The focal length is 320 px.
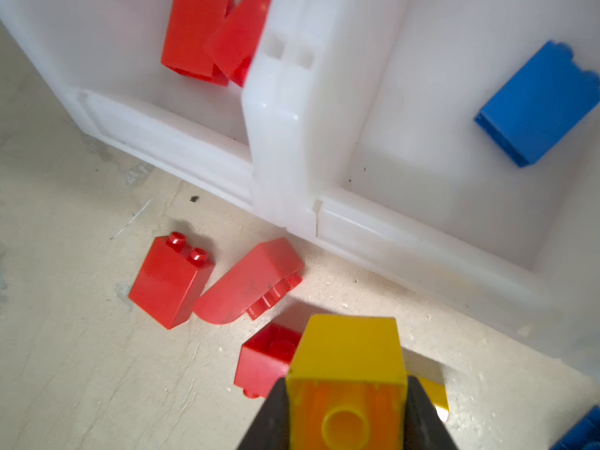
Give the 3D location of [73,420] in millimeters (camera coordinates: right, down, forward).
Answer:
(-148, 122, 243)

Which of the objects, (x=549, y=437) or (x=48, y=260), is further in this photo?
(x=48, y=260)

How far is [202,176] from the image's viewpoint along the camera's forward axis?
157 mm

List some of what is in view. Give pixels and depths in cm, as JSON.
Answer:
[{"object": "yellow brick", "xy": [348, 355], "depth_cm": 9.6}]

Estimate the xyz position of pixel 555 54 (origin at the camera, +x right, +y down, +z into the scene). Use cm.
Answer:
(10.6, -6.7, 11.7)

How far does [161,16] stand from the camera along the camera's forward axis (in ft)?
0.612

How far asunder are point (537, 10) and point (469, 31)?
3.0cm

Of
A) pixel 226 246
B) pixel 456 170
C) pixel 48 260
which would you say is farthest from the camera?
pixel 48 260

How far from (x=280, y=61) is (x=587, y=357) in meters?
0.140

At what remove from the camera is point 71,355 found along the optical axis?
9.46 inches

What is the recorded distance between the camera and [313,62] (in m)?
0.093

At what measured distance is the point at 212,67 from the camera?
0.173 metres

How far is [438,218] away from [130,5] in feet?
0.598

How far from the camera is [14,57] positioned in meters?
0.245

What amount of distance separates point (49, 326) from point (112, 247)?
73 millimetres

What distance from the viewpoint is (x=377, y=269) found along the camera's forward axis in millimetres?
133

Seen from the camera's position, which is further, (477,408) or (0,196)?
(0,196)

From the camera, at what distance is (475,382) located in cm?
15.3
